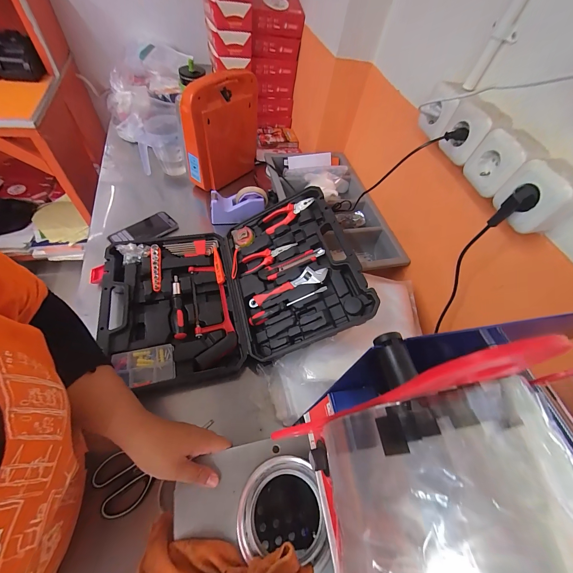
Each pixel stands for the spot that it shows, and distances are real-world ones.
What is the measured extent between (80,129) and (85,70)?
29.4 centimetres

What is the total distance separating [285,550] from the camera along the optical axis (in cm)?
29.5

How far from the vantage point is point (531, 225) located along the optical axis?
382 mm

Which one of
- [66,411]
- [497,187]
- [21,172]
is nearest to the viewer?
[66,411]

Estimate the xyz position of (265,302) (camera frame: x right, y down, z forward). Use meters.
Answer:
(-0.046, 0.036, 0.594)

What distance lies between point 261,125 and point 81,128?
0.992 meters

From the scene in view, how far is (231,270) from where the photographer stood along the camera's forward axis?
66.4 cm

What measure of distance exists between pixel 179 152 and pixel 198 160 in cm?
11.3

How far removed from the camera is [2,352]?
232 mm

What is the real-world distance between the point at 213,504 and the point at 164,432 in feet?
0.364

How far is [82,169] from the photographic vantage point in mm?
1391

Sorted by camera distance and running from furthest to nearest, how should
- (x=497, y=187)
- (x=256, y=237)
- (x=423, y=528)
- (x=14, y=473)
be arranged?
(x=256, y=237)
(x=497, y=187)
(x=14, y=473)
(x=423, y=528)

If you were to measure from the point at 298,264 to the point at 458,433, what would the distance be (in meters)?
0.525

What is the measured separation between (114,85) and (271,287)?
1.038 m

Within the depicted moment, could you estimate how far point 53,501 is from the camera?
0.259 m

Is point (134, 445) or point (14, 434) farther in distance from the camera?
point (134, 445)

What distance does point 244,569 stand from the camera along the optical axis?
11.69 inches

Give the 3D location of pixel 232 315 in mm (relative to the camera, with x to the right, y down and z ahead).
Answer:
(-123, 66, 608)

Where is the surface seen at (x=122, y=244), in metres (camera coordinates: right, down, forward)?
(-0.403, -0.103, 0.662)

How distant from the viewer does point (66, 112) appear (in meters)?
1.323

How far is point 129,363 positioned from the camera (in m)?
0.520

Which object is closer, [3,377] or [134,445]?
[3,377]

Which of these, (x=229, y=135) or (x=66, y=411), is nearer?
(x=66, y=411)
